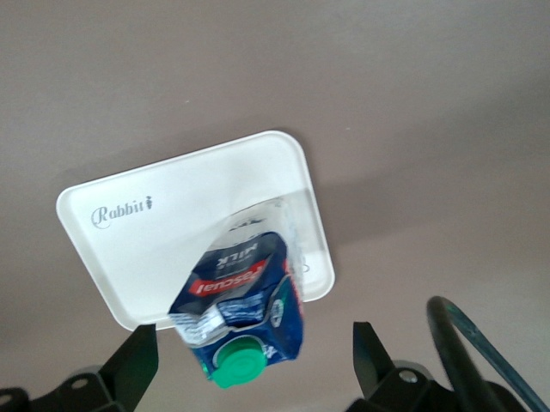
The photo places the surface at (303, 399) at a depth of 19.8 in.
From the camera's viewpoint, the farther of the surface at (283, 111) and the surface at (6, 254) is the surface at (6, 254).
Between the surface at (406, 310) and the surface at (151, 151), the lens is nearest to the surface at (151, 151).
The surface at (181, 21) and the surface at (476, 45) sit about 11.5 in from each other.
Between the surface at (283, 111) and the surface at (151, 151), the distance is 6.2 in.
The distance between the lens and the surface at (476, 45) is 12.6 in.
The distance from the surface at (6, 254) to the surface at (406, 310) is 21.0 in.
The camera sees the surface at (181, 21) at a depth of 13.0 in.
